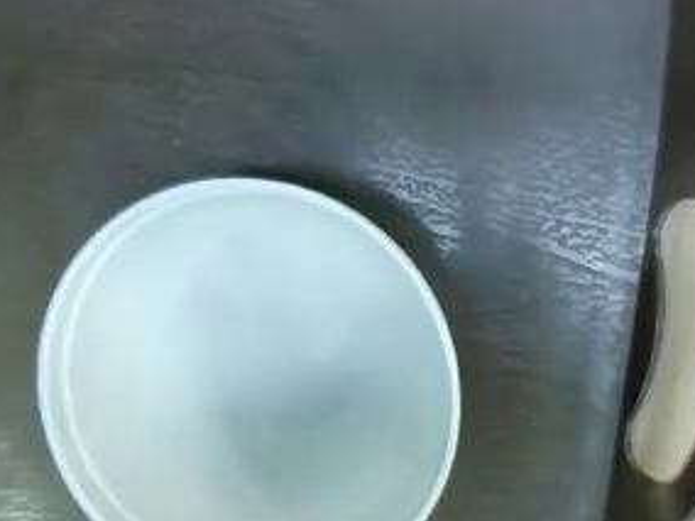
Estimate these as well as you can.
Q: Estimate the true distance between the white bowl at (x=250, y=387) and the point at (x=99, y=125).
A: ~10.0 cm
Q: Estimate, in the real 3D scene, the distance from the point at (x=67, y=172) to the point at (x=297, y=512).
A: ~13.5 cm
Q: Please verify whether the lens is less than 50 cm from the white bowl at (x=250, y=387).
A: yes
